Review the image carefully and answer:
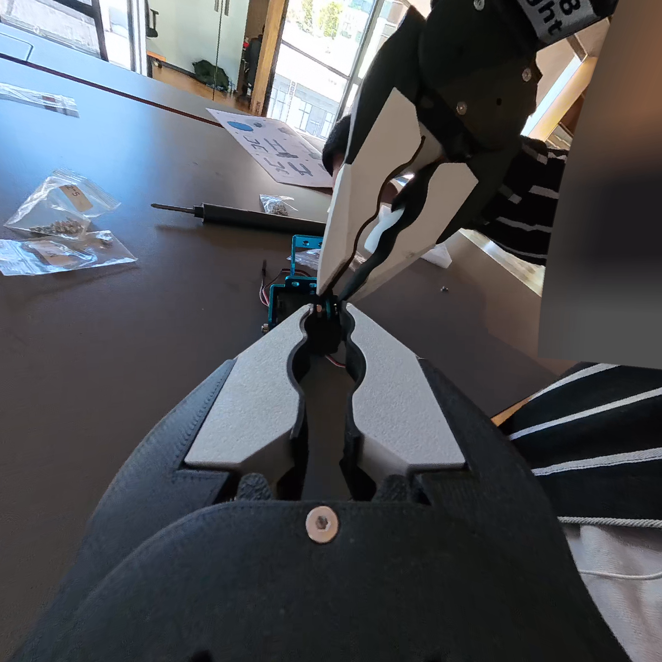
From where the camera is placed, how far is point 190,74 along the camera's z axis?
3970 mm

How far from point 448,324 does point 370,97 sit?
233 mm

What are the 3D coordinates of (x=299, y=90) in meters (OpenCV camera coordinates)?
(-0.372, -2.811, 3.242)

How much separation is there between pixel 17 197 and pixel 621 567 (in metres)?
0.406

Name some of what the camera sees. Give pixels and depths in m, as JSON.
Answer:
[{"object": "small black servo", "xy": [322, 337], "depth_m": 0.157}, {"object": "dark screwdriver", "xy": [243, 217], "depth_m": 0.269}, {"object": "blue metal bracket", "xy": [273, 301], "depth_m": 0.161}, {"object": "printed sheet", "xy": [276, 150], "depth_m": 0.491}, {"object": "dark table", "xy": [143, 340], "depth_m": 0.155}]

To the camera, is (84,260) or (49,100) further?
(49,100)

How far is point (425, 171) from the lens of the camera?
14.9cm

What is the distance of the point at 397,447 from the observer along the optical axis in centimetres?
6.7

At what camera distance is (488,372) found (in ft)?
0.887

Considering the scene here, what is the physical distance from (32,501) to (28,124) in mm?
345

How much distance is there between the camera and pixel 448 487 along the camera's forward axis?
5.9cm

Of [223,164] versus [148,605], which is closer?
[148,605]

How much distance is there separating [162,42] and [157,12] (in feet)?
0.858

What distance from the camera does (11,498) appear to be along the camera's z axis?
96mm

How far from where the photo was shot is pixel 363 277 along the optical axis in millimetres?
147

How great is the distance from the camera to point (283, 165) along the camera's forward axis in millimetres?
454

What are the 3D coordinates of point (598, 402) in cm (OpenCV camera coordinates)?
(15.8, 4.2, 16.4)

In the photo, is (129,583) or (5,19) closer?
(129,583)
